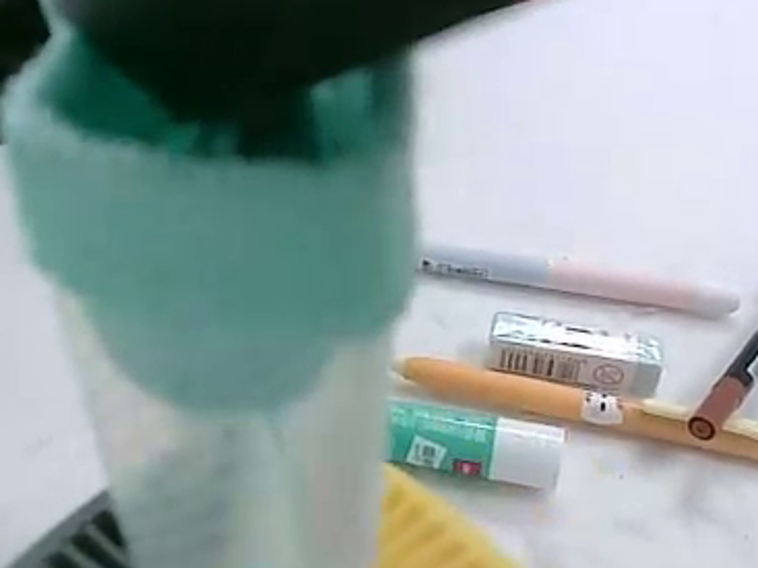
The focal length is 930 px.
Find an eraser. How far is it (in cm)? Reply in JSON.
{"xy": [577, 352], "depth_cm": 32.8}
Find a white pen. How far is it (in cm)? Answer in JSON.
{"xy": [579, 284], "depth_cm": 37.0}
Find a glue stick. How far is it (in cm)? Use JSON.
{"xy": [476, 445], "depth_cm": 29.6}
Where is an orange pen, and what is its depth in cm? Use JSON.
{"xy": [610, 414], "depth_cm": 31.7}
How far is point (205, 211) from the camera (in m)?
0.06
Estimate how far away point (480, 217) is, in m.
0.42
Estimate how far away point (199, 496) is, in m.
0.07
